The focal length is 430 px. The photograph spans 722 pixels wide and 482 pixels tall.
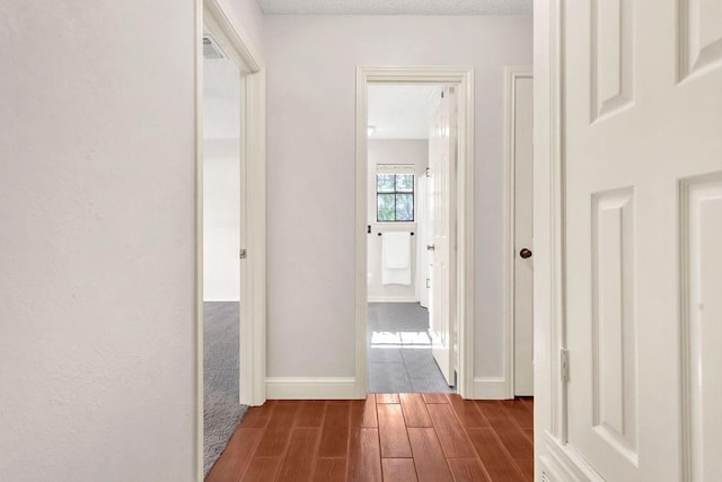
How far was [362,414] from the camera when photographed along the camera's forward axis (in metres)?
2.42

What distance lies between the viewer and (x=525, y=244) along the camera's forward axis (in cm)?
268

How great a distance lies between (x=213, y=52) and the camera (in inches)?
128

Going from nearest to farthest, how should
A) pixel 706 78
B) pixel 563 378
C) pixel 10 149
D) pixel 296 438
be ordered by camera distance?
pixel 706 78, pixel 10 149, pixel 563 378, pixel 296 438

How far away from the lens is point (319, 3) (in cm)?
256

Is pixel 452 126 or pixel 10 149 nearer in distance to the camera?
pixel 10 149

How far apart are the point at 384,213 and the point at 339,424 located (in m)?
4.45

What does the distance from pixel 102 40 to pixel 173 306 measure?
0.77m

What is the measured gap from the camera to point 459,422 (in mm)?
2328

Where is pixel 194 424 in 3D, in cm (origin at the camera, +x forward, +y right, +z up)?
(153, -60, -66)

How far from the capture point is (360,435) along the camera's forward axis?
2174mm

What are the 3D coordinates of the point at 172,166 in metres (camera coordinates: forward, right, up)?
(1.36, -0.60, 0.24)

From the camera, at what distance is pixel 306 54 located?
2.66 metres

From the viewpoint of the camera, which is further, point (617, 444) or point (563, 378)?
point (563, 378)

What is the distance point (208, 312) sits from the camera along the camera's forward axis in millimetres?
5578

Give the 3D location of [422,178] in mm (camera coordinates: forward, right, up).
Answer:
(6133, 881, 889)

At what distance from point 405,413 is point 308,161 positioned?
5.26 ft

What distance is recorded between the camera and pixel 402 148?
6.45 metres

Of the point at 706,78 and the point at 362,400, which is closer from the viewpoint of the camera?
the point at 706,78

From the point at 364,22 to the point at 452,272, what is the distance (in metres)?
1.69

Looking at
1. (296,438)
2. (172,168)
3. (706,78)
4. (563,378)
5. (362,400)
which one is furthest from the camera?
(362,400)

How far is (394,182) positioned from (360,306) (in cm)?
406

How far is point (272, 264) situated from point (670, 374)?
2279 millimetres
